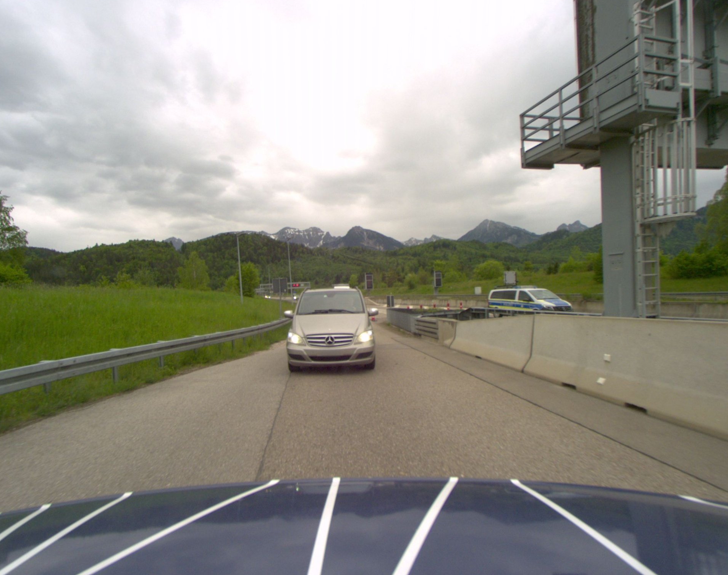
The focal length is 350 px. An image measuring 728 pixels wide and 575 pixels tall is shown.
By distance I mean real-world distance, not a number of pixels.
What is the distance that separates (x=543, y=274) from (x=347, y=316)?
2710 inches

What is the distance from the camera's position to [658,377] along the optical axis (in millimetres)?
4478

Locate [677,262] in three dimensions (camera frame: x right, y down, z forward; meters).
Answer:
(35.71, -2.68, 43.19)

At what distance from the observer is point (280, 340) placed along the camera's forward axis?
14.3 m

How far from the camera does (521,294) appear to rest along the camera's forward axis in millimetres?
21001

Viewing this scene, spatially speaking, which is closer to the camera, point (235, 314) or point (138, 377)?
point (138, 377)

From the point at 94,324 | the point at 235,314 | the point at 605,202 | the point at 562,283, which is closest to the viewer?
the point at 605,202

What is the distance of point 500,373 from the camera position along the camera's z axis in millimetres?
7575

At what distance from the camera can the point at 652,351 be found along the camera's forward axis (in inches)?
180

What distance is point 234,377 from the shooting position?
7.42 metres

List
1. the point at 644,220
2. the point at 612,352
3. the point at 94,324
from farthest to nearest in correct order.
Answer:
the point at 94,324 → the point at 644,220 → the point at 612,352

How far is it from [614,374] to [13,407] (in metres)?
8.98

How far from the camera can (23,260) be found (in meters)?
31.9

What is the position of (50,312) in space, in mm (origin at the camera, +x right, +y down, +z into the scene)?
(-9725, 763, 10002)

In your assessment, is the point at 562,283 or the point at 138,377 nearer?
the point at 138,377

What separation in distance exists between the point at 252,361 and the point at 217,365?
1014 mm

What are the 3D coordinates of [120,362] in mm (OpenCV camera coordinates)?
(-4453, 1368, 5946)

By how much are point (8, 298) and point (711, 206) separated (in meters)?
62.0

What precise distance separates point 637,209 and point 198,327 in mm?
14514

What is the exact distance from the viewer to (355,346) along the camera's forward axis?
22.7 feet

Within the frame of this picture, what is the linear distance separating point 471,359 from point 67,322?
1090cm

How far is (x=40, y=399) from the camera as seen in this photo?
15.3ft

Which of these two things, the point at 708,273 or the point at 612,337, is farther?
the point at 708,273
